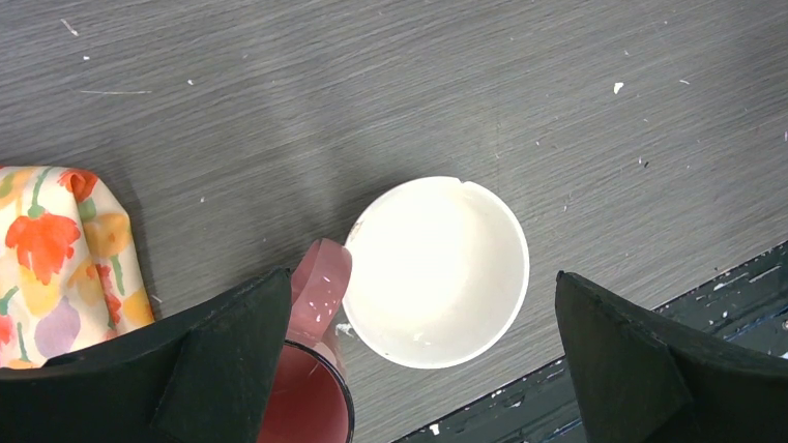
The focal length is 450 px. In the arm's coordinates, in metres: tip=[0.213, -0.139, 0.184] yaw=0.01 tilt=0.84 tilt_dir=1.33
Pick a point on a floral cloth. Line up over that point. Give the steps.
Floral cloth: pixel (68, 293)
Going straight down, the gripper lands at: (365, 237)
Gap right in the picture ~ -0.157 m
Gap up in the picture ~ -0.023 m
Picture right, in the arm's axes = (cos(yaw), sin(yaw)) = (cos(0.01), sin(0.01)) = (1.000, 0.010)
Picture up, in the arm's axes = (-sin(yaw), cos(yaw)) = (-0.010, 1.000)
Move = gap right * picture right + gap up * picture up = -0.157 * (1.000, 0.010) + (-0.023) * (-0.010, 1.000) = (-0.157, -0.025) m
New position = tip + move = (0.213, -0.139) + (-0.157, -0.025) = (0.056, -0.164) m
Length of the move = sqrt((-0.157)**2 + (-0.025)**2) = 0.159 m
Lined up before the move (within 0.02 m)? 0.159 >= 0.02, so no
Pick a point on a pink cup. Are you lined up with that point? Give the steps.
Pink cup: pixel (305, 433)
Going straight down, the gripper lands at: (365, 237)
Gap right in the picture ~ -0.040 m
Gap up in the picture ~ -0.098 m
Picture right, in the arm's axes = (cos(yaw), sin(yaw)) = (cos(0.01), sin(0.01)) = (1.000, 0.010)
Picture up, in the arm's axes = (-sin(yaw), cos(yaw)) = (-0.010, 1.000)
Move = gap right * picture right + gap up * picture up = -0.040 * (1.000, 0.010) + (-0.098) * (-0.010, 1.000) = (-0.039, -0.098) m
New position = tip + move = (0.213, -0.139) + (-0.039, -0.098) = (0.174, -0.237) m
Length of the move = sqrt((-0.039)**2 + (-0.098)**2) = 0.105 m
Lined up (within 0.02 m)? 0.105 >= 0.02, so no
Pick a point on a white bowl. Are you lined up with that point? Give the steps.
White bowl: pixel (437, 242)
Going straight down, the gripper lands at: (365, 237)
Gap right in the picture ~ 0.053 m
Gap up in the picture ~ -0.007 m
Picture right, in the arm's axes = (cos(yaw), sin(yaw)) = (cos(0.01), sin(0.01)) = (1.000, 0.010)
Picture up, in the arm's axes = (-sin(yaw), cos(yaw)) = (-0.010, 1.000)
Move = gap right * picture right + gap up * picture up = 0.053 * (1.000, 0.010) + (-0.007) * (-0.010, 1.000) = (0.053, -0.006) m
New position = tip + move = (0.213, -0.139) + (0.053, -0.006) = (0.266, -0.145) m
Length of the move = sqrt(0.053**2 + (-0.006)**2) = 0.053 m
Lined up (within 0.02 m)? 0.053 >= 0.02, so no
